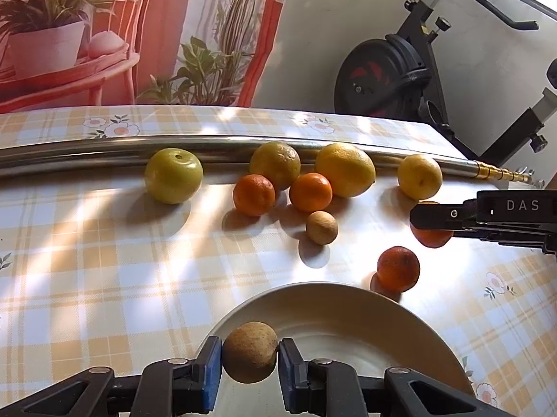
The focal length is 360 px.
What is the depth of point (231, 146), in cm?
32.4
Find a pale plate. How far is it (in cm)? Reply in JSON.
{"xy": [348, 324], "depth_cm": 23.6}
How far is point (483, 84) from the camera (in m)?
1.016
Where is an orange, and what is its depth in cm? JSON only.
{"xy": [311, 189], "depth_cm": 30.3}
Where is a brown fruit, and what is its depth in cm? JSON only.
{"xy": [398, 268], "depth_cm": 26.5}
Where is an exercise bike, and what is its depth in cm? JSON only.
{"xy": [388, 77], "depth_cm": 110.3}
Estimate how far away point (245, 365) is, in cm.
13.8
